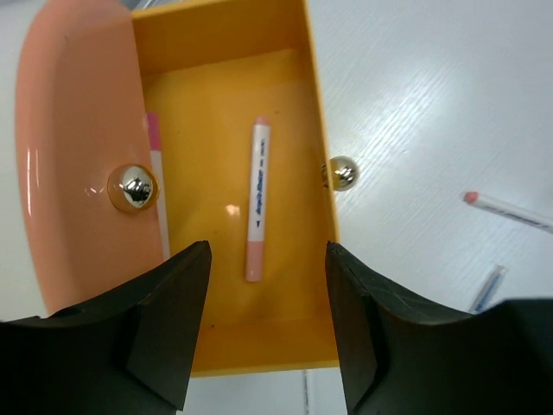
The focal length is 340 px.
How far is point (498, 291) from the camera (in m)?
0.341
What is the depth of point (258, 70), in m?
0.257
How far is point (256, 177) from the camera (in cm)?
25.4
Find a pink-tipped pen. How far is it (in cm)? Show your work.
Pixel: (257, 199)
Edge pixels: (253, 281), (262, 118)
Span in the image = √((262 - 253)² + (281 - 118)²) = 163 px
Actual span ≈ 12.3 cm
Distance = focal length × actual span / span in the image = 340 × 12.3 / 163 = 25.7 cm
